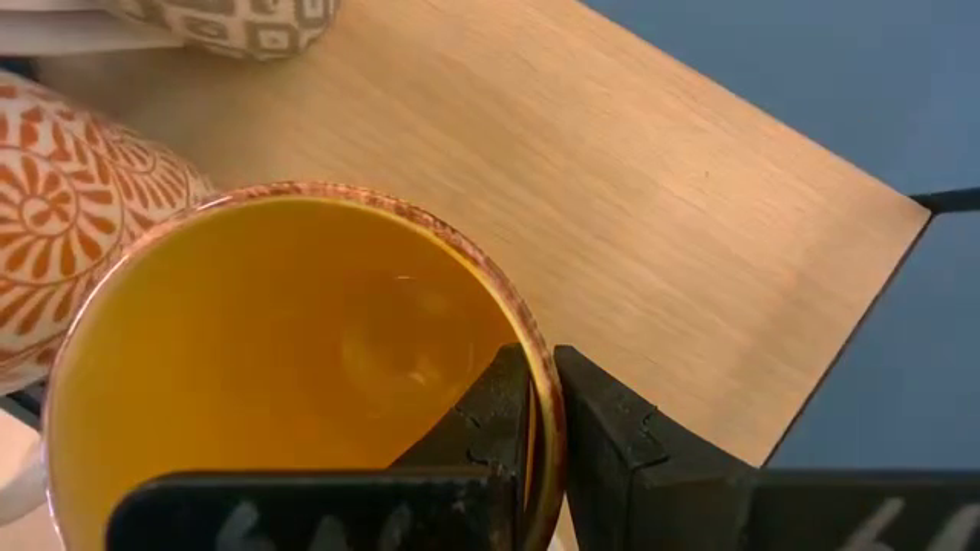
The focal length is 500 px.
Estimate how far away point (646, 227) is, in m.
0.182
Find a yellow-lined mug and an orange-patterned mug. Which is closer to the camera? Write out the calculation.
Yellow-lined mug: at (356, 349), depth: about 15.5 cm
Orange-patterned mug: at (94, 182), depth: about 11.5 cm
Comparison: 11.5 < 15.5
Closer to the camera: orange-patterned mug
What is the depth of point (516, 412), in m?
0.073
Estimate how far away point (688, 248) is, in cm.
18.1
